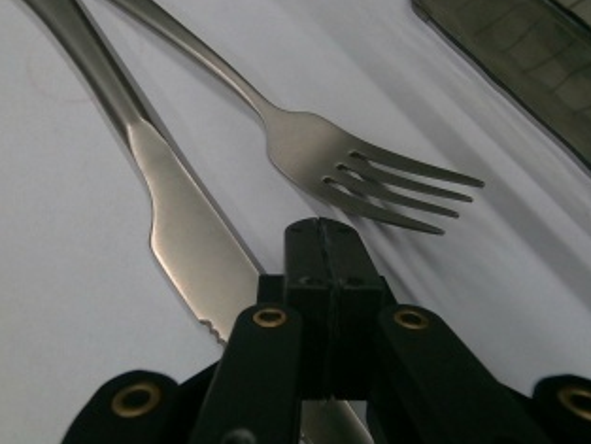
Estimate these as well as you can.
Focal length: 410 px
estimated 3D distance, pixel (429, 201) to the fork tines located at (389, 180):
1.3 cm.
depth reading for pixel (582, 193):
12.0 cm.
pixel (242, 104) camera depth:
12.9 cm.
the fork tines located at (389, 180) camera range:
12.1 cm.
the knife blade located at (176, 222) depth:
11.6 cm.
3D dist the knife blade located at (176, 222) to pixel (399, 182):
6.5 cm.
camera-to-pixel (399, 182) distance:
12.0 cm.
depth to pixel (408, 174):
12.3 cm.
